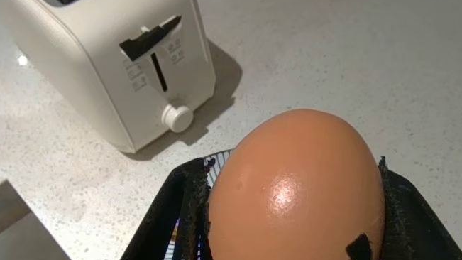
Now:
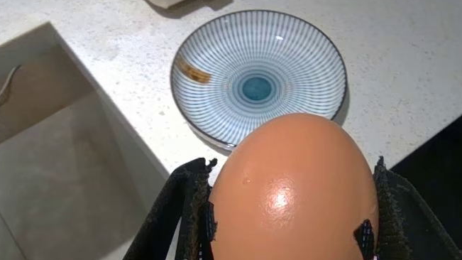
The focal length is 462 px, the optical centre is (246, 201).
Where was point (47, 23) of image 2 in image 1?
[5, 182]
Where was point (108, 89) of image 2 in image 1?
out of view
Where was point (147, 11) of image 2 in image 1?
[113, 155]
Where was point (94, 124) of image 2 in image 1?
hidden
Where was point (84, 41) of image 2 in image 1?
[46, 200]
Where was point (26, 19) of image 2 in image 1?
out of view
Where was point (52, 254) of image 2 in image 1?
out of view
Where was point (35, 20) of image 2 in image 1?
out of view
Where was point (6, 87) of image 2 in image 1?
out of view
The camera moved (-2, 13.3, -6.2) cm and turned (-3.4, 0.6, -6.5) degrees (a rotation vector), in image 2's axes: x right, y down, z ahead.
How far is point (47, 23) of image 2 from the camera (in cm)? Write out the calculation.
In image 1: (5, 182)
Lens distortion: small
With the camera's turn undone = (5, 182) rotated by (3.4, -0.6, 6.5) degrees = (3, 126)
Disparity in y = 126 - 23 = 103 px
Pixels from centre = 126 - 201 = -75 px
Depth = (focal length × move down - pixels from centre × move ahead) / disparity = (462 × 13.3 - (-75) × (-6.2)) / 103 = (6144.6 - 465) / 103 = 5679.6 / 103 = 55.1 cm
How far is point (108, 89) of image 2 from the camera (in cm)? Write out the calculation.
In image 1: out of view, so can't triangulate
Estimated depth ≈ 50.1 cm
